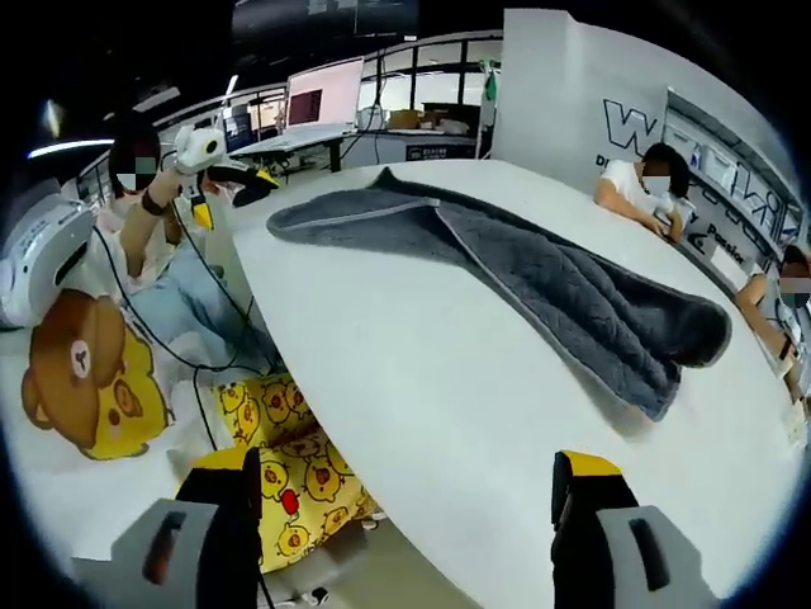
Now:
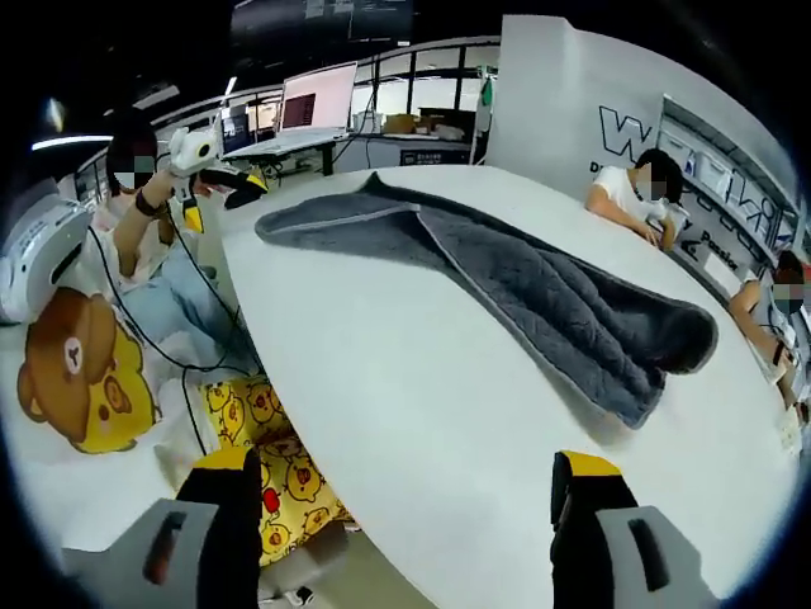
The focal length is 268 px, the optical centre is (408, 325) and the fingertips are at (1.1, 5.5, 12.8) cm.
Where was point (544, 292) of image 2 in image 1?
[565, 287]
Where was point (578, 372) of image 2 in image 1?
[601, 366]
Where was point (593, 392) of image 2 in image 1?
[616, 386]
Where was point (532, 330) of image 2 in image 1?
[556, 325]
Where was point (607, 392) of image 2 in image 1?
[628, 385]
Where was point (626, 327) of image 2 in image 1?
[643, 322]
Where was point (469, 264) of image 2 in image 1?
[490, 259]
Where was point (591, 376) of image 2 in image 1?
[613, 370]
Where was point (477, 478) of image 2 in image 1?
[489, 475]
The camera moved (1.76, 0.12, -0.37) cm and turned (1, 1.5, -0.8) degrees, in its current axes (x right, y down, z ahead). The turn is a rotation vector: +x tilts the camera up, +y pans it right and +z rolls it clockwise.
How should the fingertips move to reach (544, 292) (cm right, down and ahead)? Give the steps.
In image 1: (565, 287)
Lens distortion: too large to triangulate
Depth ≈ 26.1 cm
Right of the camera ≈ 14.7 cm
Down from the camera ≈ -3.6 cm
Offset = (right, down, depth) − fingertips = (14.7, -3.6, 26.1) − (1.1, 5.5, 12.8) = (13.6, -9.1, 13.3) cm
Would closing now pinch that exact spot? no
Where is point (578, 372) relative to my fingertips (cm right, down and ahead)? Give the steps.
In image 1: (601, 366)
Lens distortion: too large to triangulate
Depth ≈ 20.8 cm
Right of the camera ≈ 15.7 cm
Down from the camera ≈ 4.3 cm
Offset = (right, down, depth) − fingertips = (15.7, 4.3, 20.8) − (1.1, 5.5, 12.8) = (14.6, -1.2, 8.0) cm
Would closing now pinch that exact spot? no
